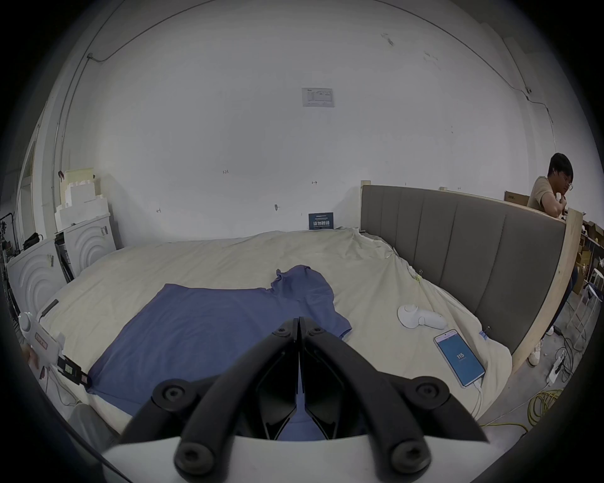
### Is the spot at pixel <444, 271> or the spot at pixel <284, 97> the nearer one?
The spot at pixel <444, 271>

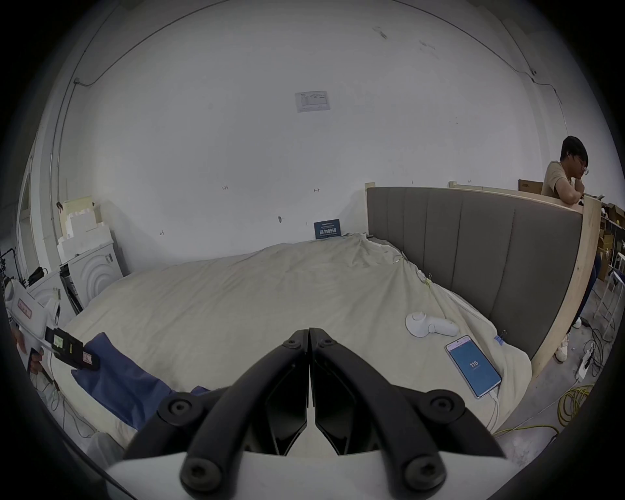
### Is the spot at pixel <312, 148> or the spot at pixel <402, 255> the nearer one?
The spot at pixel <402, 255>

